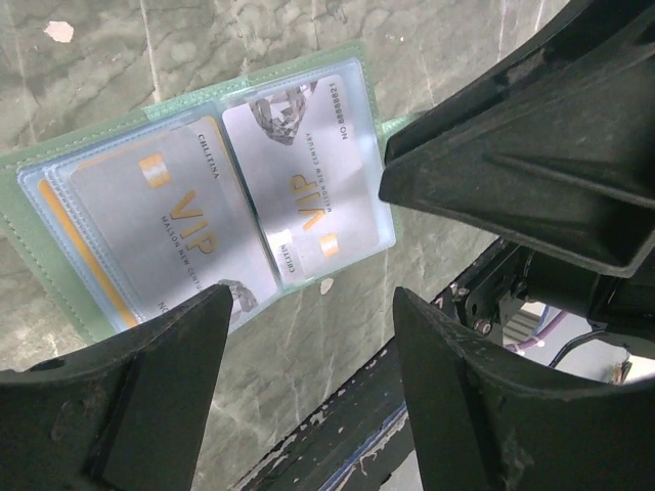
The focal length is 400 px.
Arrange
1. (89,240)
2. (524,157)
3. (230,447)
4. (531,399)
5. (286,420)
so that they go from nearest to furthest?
(531,399), (524,157), (89,240), (230,447), (286,420)

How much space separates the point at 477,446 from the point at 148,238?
131mm

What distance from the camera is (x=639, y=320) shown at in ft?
0.87

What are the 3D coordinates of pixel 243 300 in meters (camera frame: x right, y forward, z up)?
(-0.038, 0.183, -0.024)

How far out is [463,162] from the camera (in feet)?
0.41

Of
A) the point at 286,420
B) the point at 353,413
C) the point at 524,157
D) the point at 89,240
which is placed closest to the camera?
the point at 524,157

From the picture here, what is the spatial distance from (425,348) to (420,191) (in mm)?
53

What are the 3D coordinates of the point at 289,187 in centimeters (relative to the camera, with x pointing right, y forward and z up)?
(-1.7, 18.3, 2.8)

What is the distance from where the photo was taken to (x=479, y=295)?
0.32 m

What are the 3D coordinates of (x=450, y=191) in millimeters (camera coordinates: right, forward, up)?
(41, 132, 19)

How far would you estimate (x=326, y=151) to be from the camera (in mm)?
183

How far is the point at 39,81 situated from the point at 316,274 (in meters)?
0.14

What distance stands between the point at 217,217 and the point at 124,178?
39 millimetres

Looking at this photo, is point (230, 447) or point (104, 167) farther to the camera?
point (230, 447)

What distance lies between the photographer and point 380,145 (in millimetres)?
201

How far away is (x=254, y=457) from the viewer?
0.748 ft

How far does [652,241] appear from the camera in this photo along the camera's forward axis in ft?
0.37

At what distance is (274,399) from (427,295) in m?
0.13

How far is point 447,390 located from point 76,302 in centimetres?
13.8

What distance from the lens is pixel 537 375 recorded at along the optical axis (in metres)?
0.07

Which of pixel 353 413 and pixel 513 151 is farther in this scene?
pixel 353 413

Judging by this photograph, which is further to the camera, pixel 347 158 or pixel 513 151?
pixel 347 158

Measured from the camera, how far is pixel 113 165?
0.460 feet
